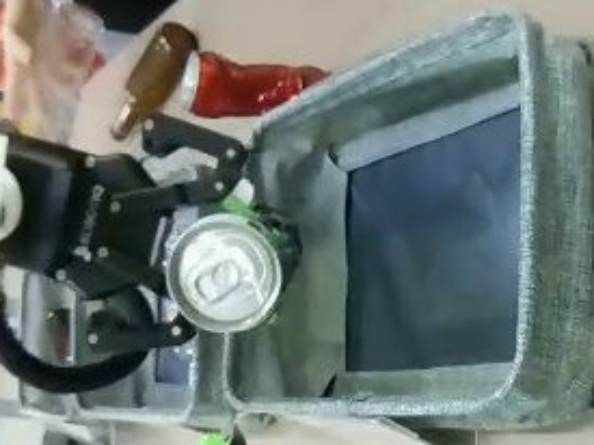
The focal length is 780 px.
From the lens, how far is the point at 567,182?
1.241 feet

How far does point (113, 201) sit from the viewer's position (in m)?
0.416

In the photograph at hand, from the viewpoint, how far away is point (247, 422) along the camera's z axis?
0.681m

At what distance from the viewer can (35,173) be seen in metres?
0.387

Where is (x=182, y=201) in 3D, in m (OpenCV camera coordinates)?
(-0.062, -0.011, 0.421)

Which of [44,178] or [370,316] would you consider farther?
[370,316]

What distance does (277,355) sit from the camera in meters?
0.595

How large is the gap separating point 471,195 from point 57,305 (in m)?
0.834

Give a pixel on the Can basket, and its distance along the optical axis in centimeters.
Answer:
(564, 225), 37.5 centimeters

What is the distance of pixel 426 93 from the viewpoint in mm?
514

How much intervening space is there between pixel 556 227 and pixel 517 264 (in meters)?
0.088

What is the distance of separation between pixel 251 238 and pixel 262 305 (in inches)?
1.30

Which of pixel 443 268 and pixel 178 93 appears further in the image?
pixel 178 93

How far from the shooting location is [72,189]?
0.394 metres

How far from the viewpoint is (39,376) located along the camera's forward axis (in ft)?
1.425

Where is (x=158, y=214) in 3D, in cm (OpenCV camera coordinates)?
(-7.6, -0.4, 42.5)

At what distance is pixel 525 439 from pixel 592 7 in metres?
0.272

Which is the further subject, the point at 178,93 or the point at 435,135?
the point at 178,93
